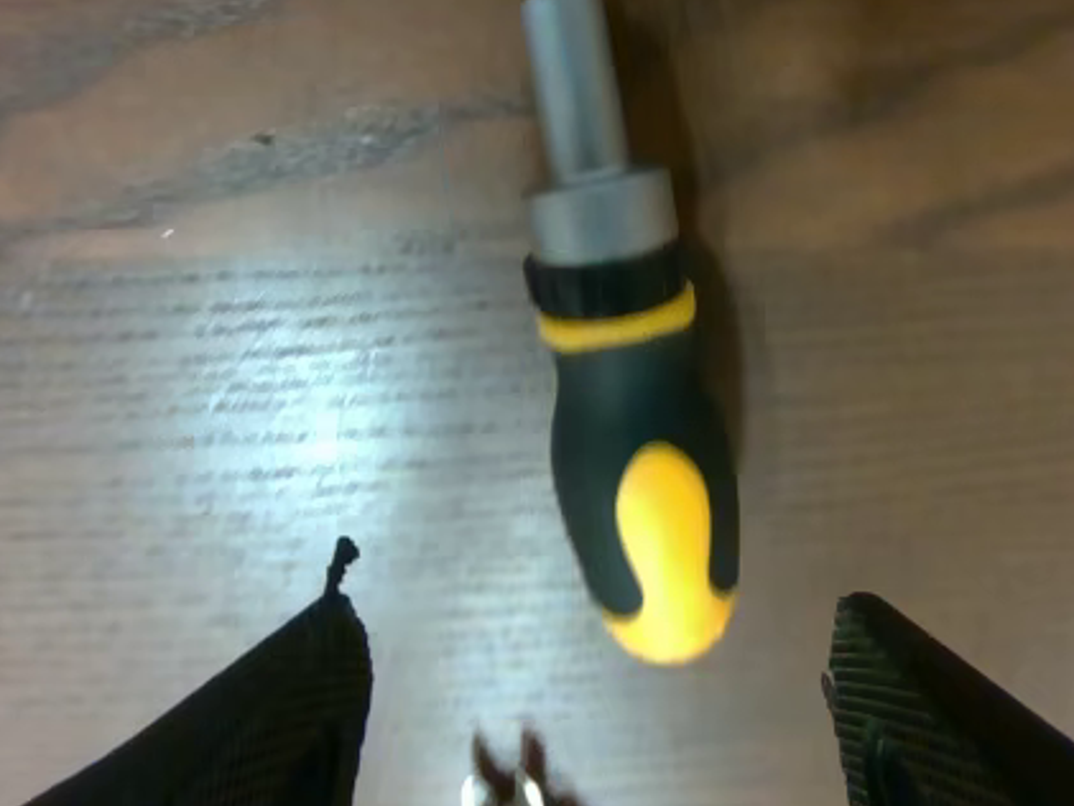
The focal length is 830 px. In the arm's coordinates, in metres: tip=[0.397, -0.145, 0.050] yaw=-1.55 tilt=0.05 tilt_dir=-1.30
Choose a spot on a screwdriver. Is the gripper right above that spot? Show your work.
Screwdriver: pixel (644, 478)
Spot straight below the gripper: (584, 494)
Error right in the picture ≈ 0.008 m
Error up in the picture ≈ 0.004 m
Picture right, in the arm's axes = (cos(yaw), sin(yaw)) = (cos(-1.55), sin(-1.55)) = (0.021, -1.000)
Picture up, in the arm's axes = (-sin(yaw), cos(yaw)) = (1.000, 0.021)
Move = error right × picture right + error up × picture up = 0.008 × (0.021, -1.000) + 0.004 × (1.000, 0.021) = (0.004, -0.008) m
New position = tip + move = (0.397, -0.145) + (0.004, -0.008) = (0.401, -0.153) m
Length of the move = √(0.004² + (-0.008)²) = 0.009 m
Lined up (within 0.02 m)? 0.009 < 0.02, so yes
